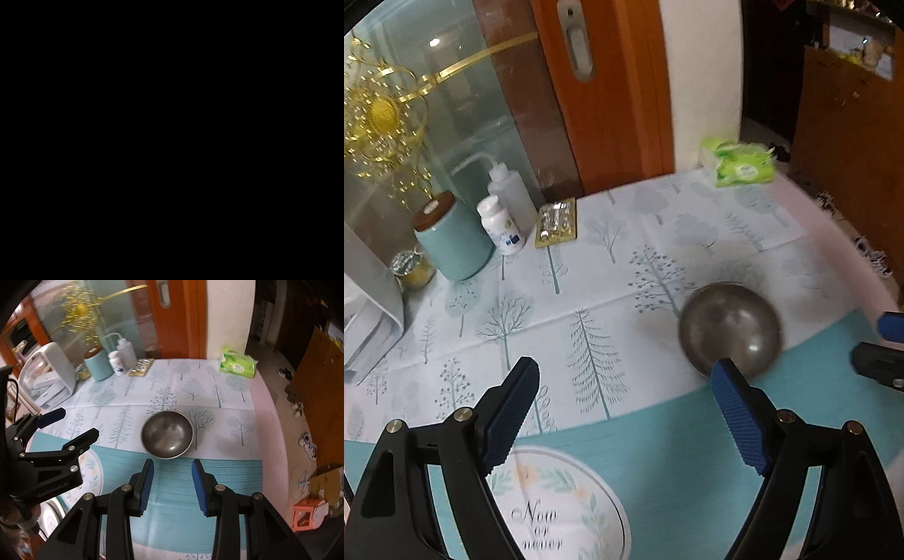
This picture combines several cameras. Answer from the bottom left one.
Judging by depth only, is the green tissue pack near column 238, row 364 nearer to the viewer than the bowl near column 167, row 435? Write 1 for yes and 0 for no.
0
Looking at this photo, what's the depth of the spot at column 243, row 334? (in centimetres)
33.4
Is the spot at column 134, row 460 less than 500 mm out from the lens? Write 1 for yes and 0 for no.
1
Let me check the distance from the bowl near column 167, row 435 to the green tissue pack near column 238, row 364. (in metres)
0.344
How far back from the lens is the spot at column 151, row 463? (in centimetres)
11.2
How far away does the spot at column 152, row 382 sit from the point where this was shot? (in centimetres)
42.3
